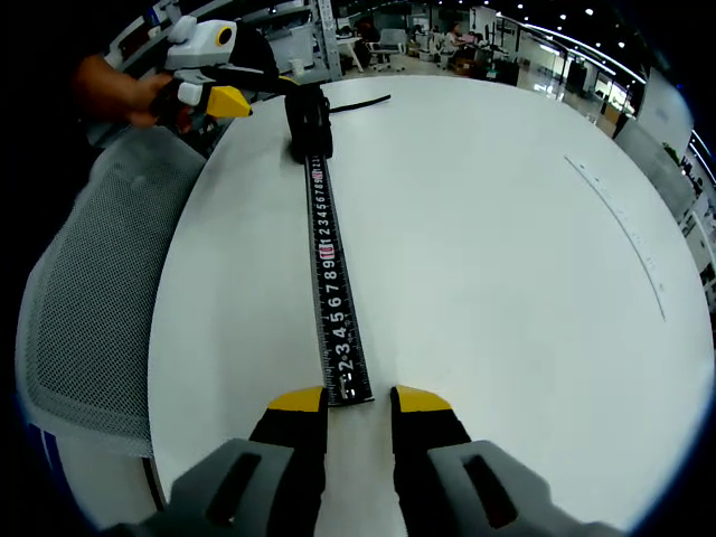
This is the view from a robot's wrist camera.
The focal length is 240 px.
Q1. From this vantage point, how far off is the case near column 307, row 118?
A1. roughly 210 mm

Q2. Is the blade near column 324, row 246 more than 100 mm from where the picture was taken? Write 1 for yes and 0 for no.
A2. 1

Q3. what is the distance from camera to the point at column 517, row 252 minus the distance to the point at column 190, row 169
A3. roughly -116 mm

